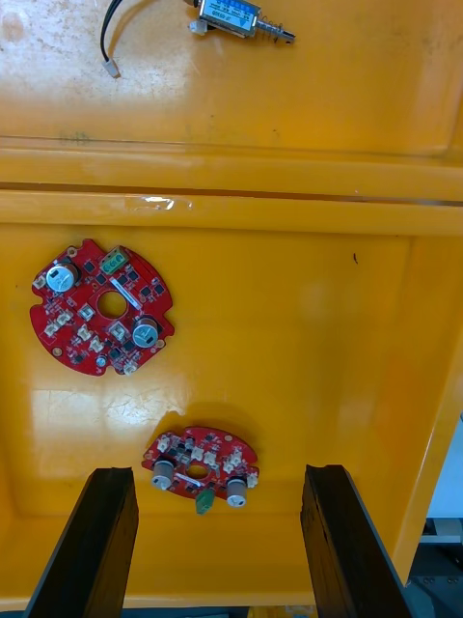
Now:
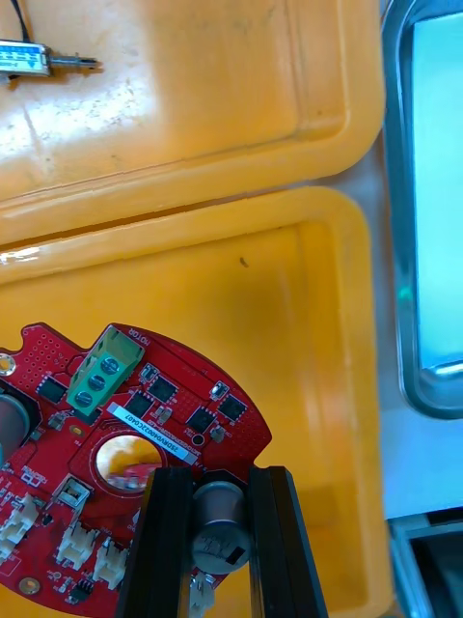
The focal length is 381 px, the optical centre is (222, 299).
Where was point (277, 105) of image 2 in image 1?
[433, 126]
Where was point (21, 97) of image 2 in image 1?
[209, 49]
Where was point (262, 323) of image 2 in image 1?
[351, 318]
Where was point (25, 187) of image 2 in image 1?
[180, 137]
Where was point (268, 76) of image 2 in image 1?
[435, 97]
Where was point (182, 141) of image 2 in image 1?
[341, 134]
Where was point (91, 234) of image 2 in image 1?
[279, 199]
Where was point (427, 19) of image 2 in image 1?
out of view
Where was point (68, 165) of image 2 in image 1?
[229, 127]
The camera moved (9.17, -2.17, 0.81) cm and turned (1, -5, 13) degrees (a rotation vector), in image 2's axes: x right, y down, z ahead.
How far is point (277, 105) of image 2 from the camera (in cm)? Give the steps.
Match in image 1: (433, 126)
Lens distortion: small
With the camera's turn undone = (433, 126) rotated by (-1, 5, -13) degrees = (430, 77)
Disparity in x = 430 - 277 = 153 px
Pixels from centre = 430 - 222 = 208 px
Depth = (focal length * move right - pixels from centre * move ahead) / disparity = (381 * 9.17 - 208 * 0.81) / 153 = (3493.77 - 168.48) / 153 = 3325.29 / 153 = 21.7 cm
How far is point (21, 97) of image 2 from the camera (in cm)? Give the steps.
Match in image 1: (209, 49)
Lens distortion: small
With the camera's turn undone = (209, 49) rotated by (-1, 5, -13) degrees = (188, 65)
Disparity in x = 188 - 21 = 167 px
Pixels from centre = 188 - 222 = -34 px
Depth = (focal length * move right - pixels from centre * move ahead) / disparity = (381 * 9.17 - (-34) * 0.81) / 167 = (3493.77 - (-27.54)) / 167 = 3521.31 / 167 = 21.1 cm
